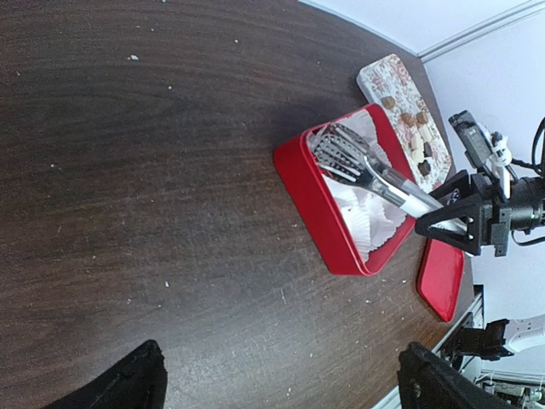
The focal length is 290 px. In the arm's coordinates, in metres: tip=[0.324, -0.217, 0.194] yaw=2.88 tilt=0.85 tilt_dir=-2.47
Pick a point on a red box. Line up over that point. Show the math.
Red box: at (311, 200)
Spot straight below the gripper: (171, 307)
Error right in the image ≈ 0.139 m
Error up in the image ≈ 0.115 m
Image right, in the arm's axes = (cos(yaw), sin(yaw)) = (cos(2.88), sin(2.88)) = (-0.966, 0.259)
Image up, in the arm's axes = (-sin(yaw), cos(yaw)) = (-0.259, -0.966)
Move = error right · image right + error up · image up = 0.139 · (-0.966, 0.259) + 0.115 · (-0.259, -0.966) = (-0.164, -0.075) m
Target = tip + move = (0.324, -0.217) + (-0.164, -0.075) = (0.160, -0.292) m
Length of the move = √((-0.164)² + (-0.075)²) = 0.180 m
Lined up before moving (within 0.02 m)? 0.180 ≥ 0.02, so no
